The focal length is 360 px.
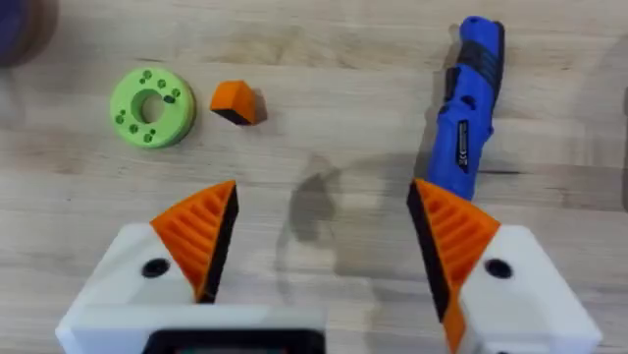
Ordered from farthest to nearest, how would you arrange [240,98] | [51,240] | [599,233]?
[51,240] → [599,233] → [240,98]

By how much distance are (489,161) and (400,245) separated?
130mm

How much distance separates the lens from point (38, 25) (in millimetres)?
422

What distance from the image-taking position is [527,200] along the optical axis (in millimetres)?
382

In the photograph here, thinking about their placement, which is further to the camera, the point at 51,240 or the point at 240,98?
the point at 51,240

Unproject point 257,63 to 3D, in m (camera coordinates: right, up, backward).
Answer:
(-0.068, 0.122, -0.404)

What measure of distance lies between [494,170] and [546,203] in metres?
0.063

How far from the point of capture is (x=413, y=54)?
15.51 inches

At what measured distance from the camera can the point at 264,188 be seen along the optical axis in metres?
0.399

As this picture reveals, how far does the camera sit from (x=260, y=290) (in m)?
0.396

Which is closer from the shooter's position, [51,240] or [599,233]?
[599,233]

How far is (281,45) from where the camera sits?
403 mm

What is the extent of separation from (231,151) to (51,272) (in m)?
0.251

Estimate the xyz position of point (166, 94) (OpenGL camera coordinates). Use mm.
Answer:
(-163, 83, -387)

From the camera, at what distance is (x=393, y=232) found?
0.389m

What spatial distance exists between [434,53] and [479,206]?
0.565 feet

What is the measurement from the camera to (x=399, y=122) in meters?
0.392

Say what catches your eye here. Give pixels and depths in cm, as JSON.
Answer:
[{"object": "green disc", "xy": [152, 106], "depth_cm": 40.7}, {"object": "blue screwdriver", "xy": [471, 108], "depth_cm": 35.2}]
